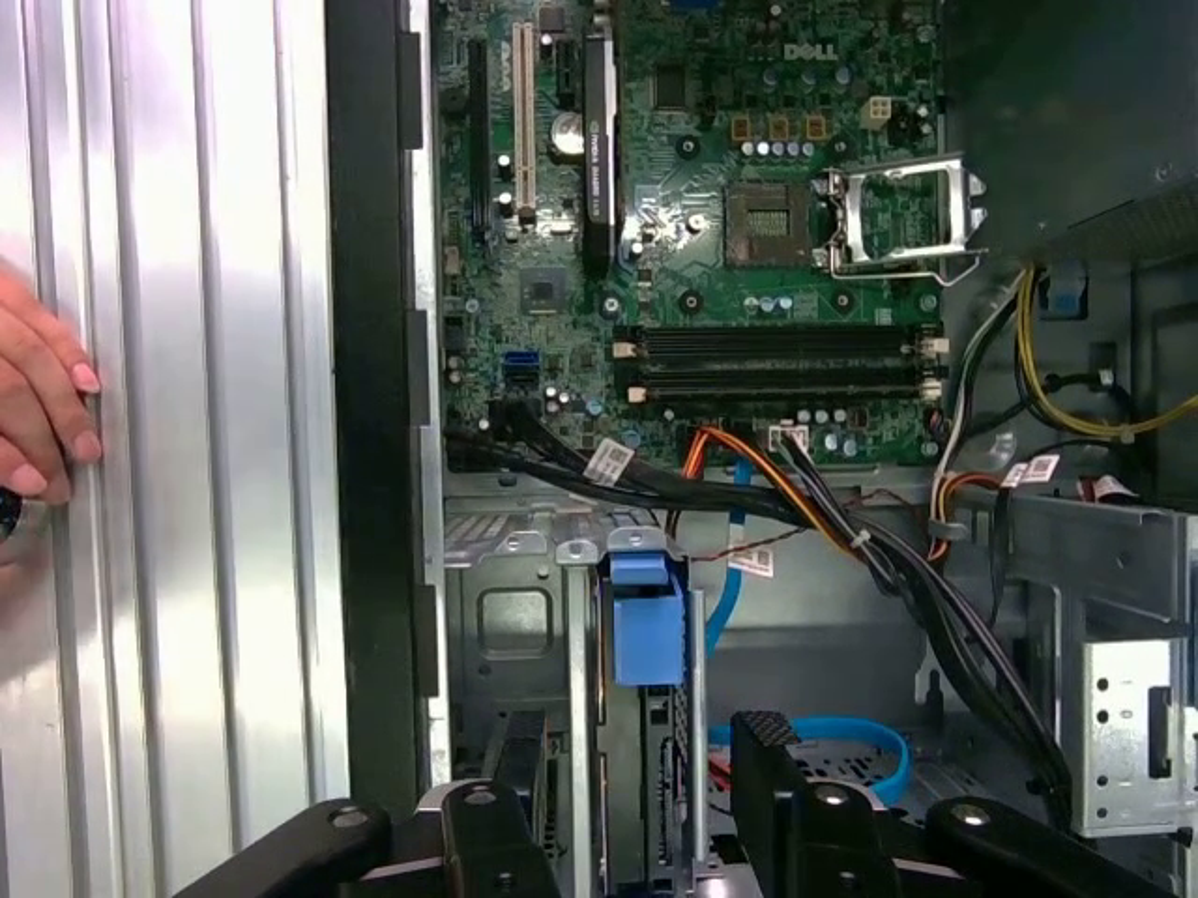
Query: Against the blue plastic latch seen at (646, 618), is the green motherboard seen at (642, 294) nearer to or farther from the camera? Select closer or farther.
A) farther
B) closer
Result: A)
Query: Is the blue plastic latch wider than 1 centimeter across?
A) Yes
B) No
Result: A)
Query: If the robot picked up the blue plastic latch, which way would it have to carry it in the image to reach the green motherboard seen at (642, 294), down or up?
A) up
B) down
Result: A)
